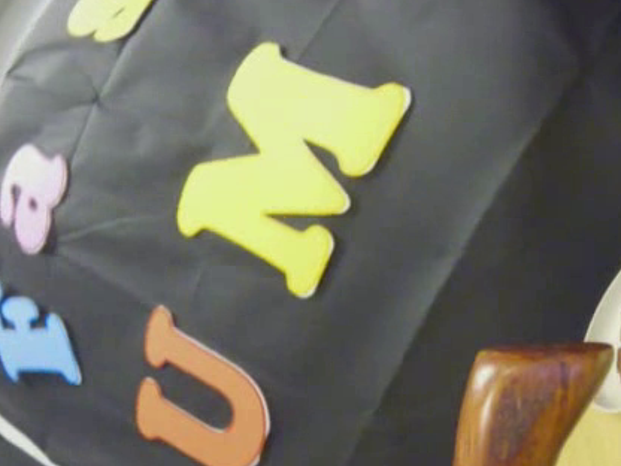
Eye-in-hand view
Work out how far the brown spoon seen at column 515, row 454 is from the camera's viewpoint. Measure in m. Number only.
0.076

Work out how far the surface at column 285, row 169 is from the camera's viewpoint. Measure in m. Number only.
0.725

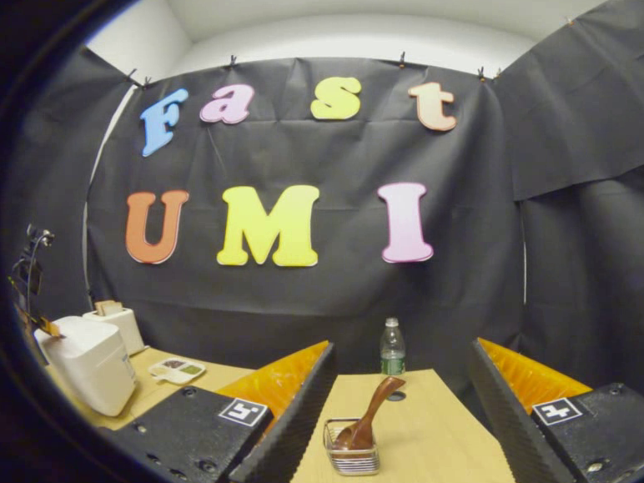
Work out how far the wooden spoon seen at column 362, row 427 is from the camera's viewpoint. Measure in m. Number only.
0.313

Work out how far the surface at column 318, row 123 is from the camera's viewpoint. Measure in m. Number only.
0.967

